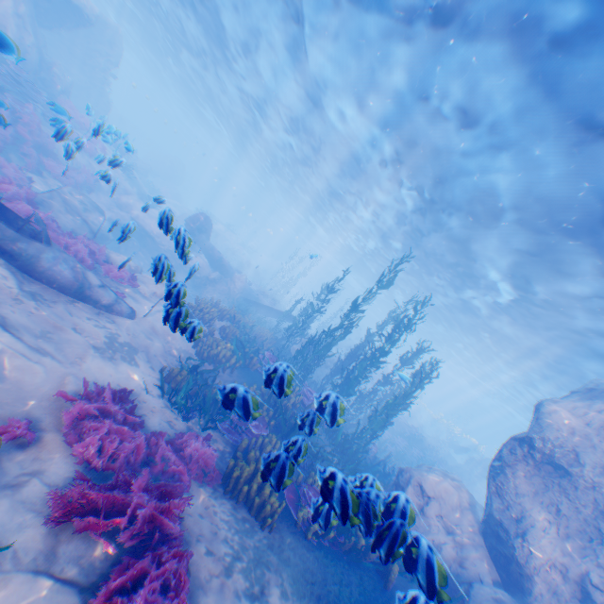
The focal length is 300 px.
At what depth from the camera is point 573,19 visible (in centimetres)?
653

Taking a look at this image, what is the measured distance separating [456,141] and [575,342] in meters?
13.5

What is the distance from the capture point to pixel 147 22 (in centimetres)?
2862

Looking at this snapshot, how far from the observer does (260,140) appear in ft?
103

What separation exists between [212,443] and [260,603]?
390 cm

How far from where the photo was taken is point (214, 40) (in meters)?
20.8

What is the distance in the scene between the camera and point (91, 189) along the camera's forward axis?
1930 cm

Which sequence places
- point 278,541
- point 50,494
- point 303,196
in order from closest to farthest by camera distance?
point 50,494 < point 278,541 < point 303,196

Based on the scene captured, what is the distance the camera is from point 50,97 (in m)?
19.4

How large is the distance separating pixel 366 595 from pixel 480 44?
1355cm

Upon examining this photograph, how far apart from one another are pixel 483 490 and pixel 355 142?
30316mm

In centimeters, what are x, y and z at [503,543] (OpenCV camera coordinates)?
(553, 662, 829)

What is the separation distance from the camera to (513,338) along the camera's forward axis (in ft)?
75.3

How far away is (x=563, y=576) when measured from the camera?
25.3 ft

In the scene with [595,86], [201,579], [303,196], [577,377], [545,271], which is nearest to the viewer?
[201,579]

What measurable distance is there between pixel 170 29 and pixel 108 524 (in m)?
35.0

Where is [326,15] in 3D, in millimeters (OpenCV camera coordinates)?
(926, -11018, 11617)

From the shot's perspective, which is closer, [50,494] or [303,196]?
[50,494]

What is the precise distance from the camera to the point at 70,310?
25.6ft

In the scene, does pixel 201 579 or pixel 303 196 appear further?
pixel 303 196

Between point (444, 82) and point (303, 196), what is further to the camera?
point (303, 196)

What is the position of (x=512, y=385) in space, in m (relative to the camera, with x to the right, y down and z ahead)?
(23.64, 9.36, 33.84)

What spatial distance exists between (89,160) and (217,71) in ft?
44.1
